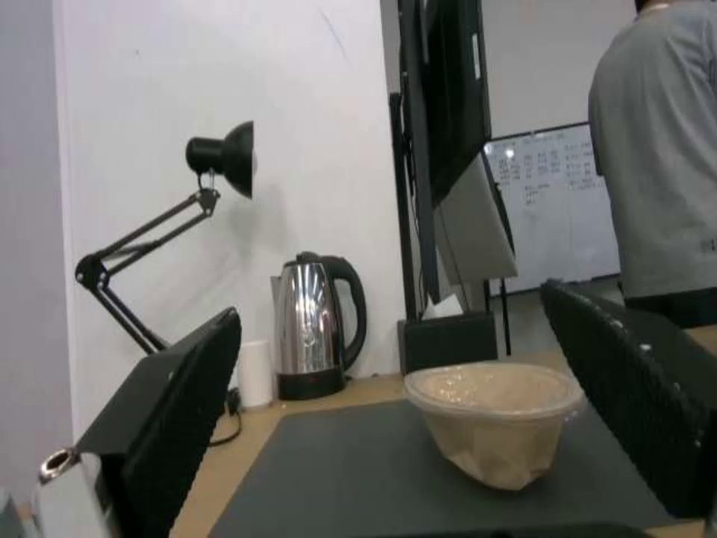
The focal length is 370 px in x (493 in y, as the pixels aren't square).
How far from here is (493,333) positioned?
0.79 meters

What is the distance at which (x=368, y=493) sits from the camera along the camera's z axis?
368 mm

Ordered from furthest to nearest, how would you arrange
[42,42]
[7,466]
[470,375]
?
[42,42] → [7,466] → [470,375]

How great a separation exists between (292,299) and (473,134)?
20.55 inches

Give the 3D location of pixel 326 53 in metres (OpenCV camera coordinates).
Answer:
(-0.084, -0.424, 0.937)

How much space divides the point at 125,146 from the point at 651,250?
5.040 feet

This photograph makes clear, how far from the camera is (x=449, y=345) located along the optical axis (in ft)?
2.58

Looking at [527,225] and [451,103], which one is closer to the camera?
[451,103]

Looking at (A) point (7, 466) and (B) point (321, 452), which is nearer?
(B) point (321, 452)

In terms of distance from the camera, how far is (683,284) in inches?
40.84

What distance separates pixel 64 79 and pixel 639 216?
5.583ft

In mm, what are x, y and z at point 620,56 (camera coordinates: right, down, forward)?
(860, -533, 1186)

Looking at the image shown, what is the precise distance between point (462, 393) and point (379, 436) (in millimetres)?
131

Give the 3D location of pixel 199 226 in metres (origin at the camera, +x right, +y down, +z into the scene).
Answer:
(-0.411, -0.088, 0.932)

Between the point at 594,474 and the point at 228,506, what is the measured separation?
0.36 metres

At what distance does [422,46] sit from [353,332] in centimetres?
65.7

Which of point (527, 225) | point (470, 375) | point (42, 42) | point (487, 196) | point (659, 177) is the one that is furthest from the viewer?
point (527, 225)

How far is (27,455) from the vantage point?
0.78m

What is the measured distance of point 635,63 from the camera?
1131 mm

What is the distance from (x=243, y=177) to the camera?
0.72m

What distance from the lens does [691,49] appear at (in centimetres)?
102.9

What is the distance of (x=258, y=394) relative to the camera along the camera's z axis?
72.8cm

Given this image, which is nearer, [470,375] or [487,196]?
[470,375]
